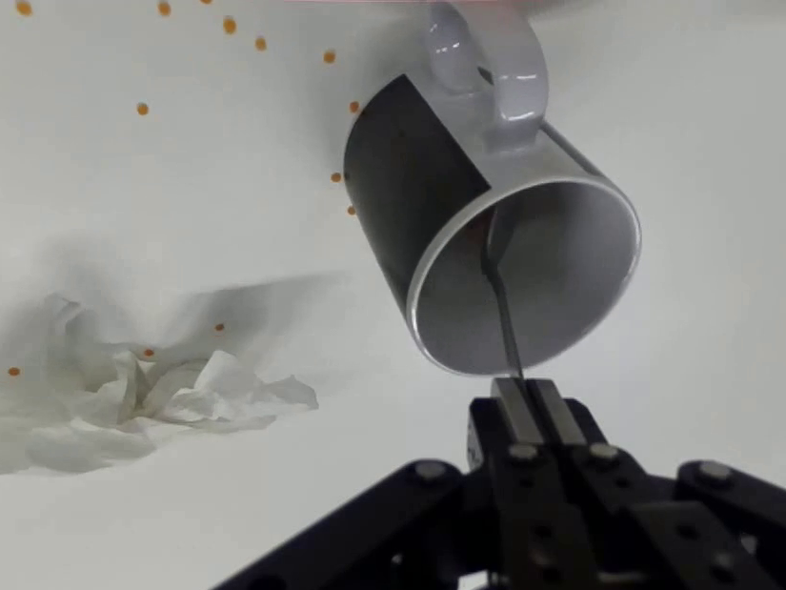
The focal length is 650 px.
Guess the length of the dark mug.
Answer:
Approximately 0.126 m.
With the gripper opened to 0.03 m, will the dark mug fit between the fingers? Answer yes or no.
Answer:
No.
